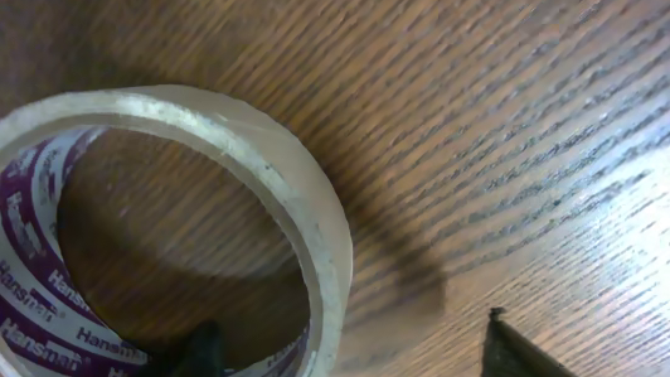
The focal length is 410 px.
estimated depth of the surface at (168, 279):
0.12m
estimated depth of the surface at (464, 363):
0.11m
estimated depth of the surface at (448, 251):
0.10m
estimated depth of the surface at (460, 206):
0.10m
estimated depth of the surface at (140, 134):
0.11m
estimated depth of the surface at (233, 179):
0.11m
